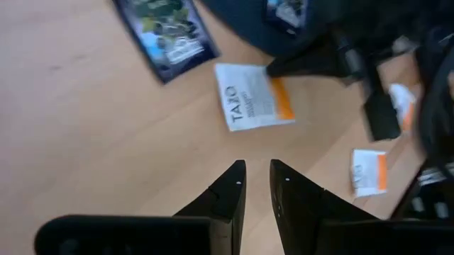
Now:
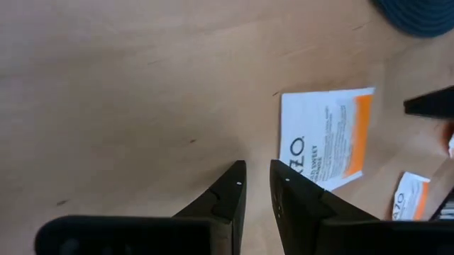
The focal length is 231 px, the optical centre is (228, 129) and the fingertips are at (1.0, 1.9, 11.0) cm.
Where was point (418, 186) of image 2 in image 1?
[373, 160]
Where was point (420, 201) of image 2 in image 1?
[379, 170]
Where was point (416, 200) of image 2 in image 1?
[375, 169]
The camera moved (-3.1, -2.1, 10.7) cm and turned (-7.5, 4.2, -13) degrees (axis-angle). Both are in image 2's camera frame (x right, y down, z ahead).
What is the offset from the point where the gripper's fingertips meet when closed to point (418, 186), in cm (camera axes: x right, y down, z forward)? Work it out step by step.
In image 1: (373, 160)
Lens distortion: small
With the camera's turn undone = (373, 160) rotated by (7.5, -4.2, 13) degrees = (342, 157)
Parallax in x = 342 - 418 = -76 px
Pixels from centre = 342 - 228 = 114 px
Depth = (focal length * move right - pixels from centre * move ahead) / parallax = (231 * (-3.1) - 114 * 10.7) / (-76) = (-716.1 - 1219.8) / (-76) = -1935.9 / (-76) = 25.5 cm
Right of the camera ~ 21.2 cm
Down from the camera ~ 6.4 cm
From the fingertips = (right, down, depth) - fingertips = (21.2, 6.4, 25.5) - (1.0, 1.9, 11.0) = (20.2, 4.5, 14.5) cm
Between the fingers? no
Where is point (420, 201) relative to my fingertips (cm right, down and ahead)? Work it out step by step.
In image 1: (379, 170)
Lens distortion: small
With the camera's turn undone = (379, 170) rotated by (7.5, -4.2, 13) degrees = (344, 167)
Parallax in x = 344 - 420 = -76 px
Pixels from centre = 344 - 228 = 116 px
Depth = (focal length * move right - pixels from centre * move ahead) / parallax = (231 * (-3.1) - 116 * 10.7) / (-76) = (-716.1 - 1241.2) / (-76) = -1957.3 / (-76) = 25.8 cm
Right of the camera ~ 21.7 cm
Down from the camera ~ 8.2 cm
From the fingertips = (right, down, depth) - fingertips = (21.7, 8.2, 25.8) - (1.0, 1.9, 11.0) = (20.7, 6.3, 14.8) cm
Between the fingers? no
